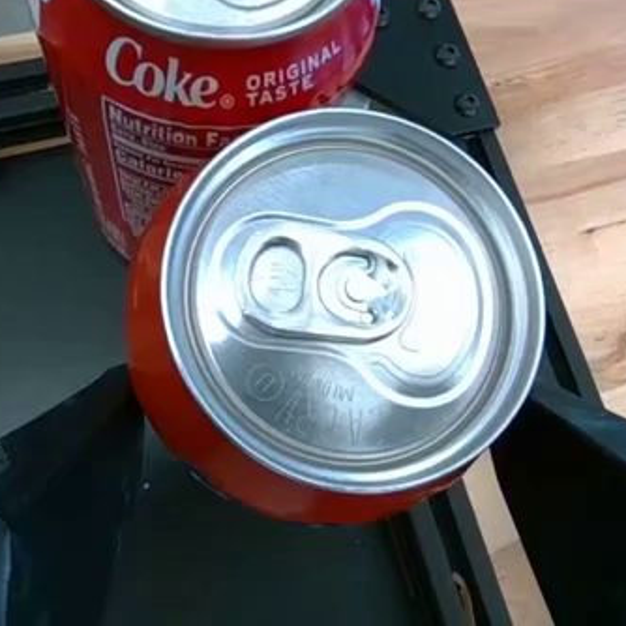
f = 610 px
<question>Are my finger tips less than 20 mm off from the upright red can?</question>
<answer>No.</answer>
